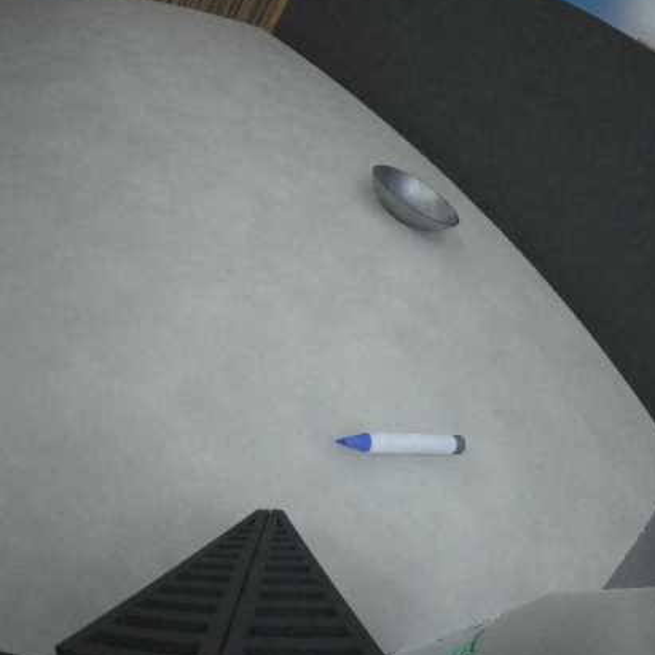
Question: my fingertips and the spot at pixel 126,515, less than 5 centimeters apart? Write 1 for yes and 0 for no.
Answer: 0

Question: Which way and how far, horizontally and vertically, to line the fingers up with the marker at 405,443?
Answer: 6.9 centimeters right / 1.0 centimeters up.

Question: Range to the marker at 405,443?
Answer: 26.2 centimeters.

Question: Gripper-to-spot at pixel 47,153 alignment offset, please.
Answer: 19.5 centimeters left / 22.3 centimeters up.

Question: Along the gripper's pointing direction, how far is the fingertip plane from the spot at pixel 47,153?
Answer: 15.2 centimeters.

